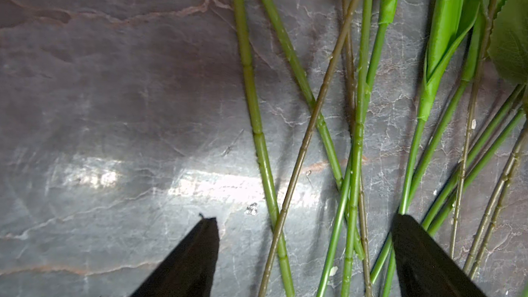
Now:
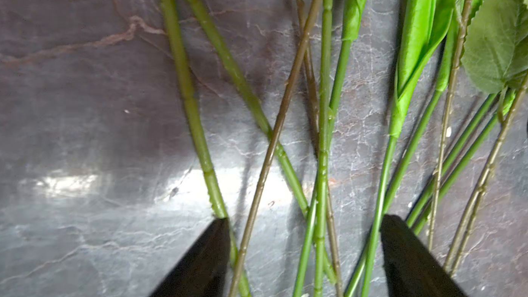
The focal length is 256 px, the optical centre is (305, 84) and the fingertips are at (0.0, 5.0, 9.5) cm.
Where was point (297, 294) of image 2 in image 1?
[328, 266]
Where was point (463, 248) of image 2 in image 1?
[487, 243]
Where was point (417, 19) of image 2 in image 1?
[446, 8]
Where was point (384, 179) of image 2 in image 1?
[411, 163]
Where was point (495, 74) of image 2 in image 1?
[521, 66]
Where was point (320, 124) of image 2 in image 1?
[357, 98]
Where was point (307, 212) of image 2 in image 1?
[341, 184]
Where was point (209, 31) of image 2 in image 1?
[269, 6]
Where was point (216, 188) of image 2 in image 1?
[264, 149]
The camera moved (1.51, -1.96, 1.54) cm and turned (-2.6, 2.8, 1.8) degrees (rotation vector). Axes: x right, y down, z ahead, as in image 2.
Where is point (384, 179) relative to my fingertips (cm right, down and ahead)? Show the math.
In image 1: (411, 163)
Lens distortion: small
Corrected for the turn = (411, 163) rotated by (2.6, -2.8, -1.8) degrees = (398, 146)
Shift in y = 146 - 179 = -33 px
Pixels from centre = 146 - 84 = 62 px
Depth = (focal length · move down - pixels from centre · move ahead) / shift = (256 · (-1.96) - 62 · 1.54) / (-33) = (-501.76 - 95.48) / (-33) = -597.24 / (-33) = 18.1 cm
Right of the camera ≈ 5.6 cm
Down from the camera ≈ 6.3 cm
From the fingertips = (right, down, depth) - fingertips = (5.6, 6.3, 18.1) - (0.0, 5.0, 9.5) = (5.6, 1.3, 8.6) cm
Between the fingers? no
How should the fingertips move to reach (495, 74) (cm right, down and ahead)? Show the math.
In image 1: (521, 66)
Lens distortion: small
Corrected for the turn = (521, 66) rotated by (2.6, -2.8, -1.8) degrees = (501, 49)
Shift in y = 49 - 74 = -25 px
Pixels from centre = 49 - 84 = -35 px
Depth = (focal length · move down - pixels from centre · move ahead) / shift = (256 · (-1.96) - (-35) · 1.54) / (-25) = (-501.76 - (-53.9)) / (-25) = -447.86 / (-25) = 17.9 cm
Right of the camera = (x - centre x) · depth / focal length = (495 - 305) · 17.9 / 256 = 13.3 cm
Down from the camera = (y - centre y) · depth / focal length = (74 - 84) · 17.9 / 256 = -0.7 cm
From the fingertips = (right, down, depth) - fingertips = (13.3, -0.7, 17.9) - (0.0, 5.0, 9.5) = (13.3, -5.7, 8.4) cm
Between the fingers? no
